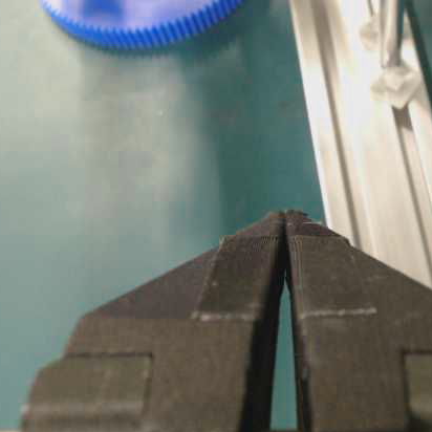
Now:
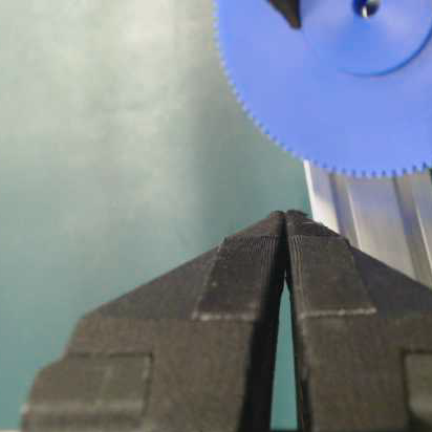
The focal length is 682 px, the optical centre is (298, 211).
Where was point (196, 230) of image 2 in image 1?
[203, 219]
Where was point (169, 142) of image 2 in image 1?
[174, 126]
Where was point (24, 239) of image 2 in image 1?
[27, 228]
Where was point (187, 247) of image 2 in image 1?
[193, 238]
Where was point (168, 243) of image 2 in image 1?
[174, 233]
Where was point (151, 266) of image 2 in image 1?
[157, 257]
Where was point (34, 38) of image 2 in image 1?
[33, 15]
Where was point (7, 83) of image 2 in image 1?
[7, 63]
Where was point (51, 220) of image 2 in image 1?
[55, 208]
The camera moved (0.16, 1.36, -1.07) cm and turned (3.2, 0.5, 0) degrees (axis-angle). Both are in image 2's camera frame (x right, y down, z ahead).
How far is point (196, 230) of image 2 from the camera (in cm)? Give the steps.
Match in image 1: (203, 219)
Lens distortion: small
With the camera's turn undone = (203, 219) rotated by (-3.2, -0.5, 0) degrees = (197, 257)
Parallax in y = 257 - 230 = 27 px
Pixels from centre = 257 - 211 = 46 px
Depth = (focal length × move down - pixels from centre × move ahead) / parallax = (682 × 1.36 - 46 × (-1.07)) / 27 = (927.52 - (-49.22)) / 27 = 976.74 / 27 = 36.2 cm
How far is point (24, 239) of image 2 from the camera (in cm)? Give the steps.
Match in image 1: (27, 228)
Lens distortion: small
With the camera's turn undone = (27, 228) rotated by (-3.2, -0.5, 0) degrees = (19, 266)
Parallax in y = 266 - 239 = 27 px
Pixels from centre = 266 - 211 = 55 px
Depth = (focal length × move down - pixels from centre × move ahead) / parallax = (682 × 1.36 - 55 × (-1.07)) / 27 = (927.52 - (-58.85)) / 27 = 986.37 / 27 = 36.5 cm
